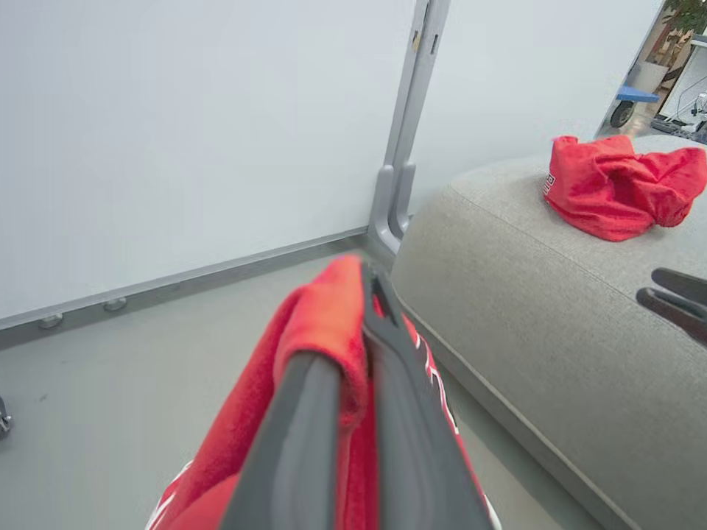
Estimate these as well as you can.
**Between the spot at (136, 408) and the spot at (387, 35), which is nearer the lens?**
Looks like the spot at (136, 408).

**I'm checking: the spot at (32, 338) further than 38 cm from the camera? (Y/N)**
Y.

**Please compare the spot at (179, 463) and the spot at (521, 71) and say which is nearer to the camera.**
It looks like the spot at (179, 463) is nearer.

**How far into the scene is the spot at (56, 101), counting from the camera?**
Maybe 40.1 cm.

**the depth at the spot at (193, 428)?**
51.9 cm, roughly.

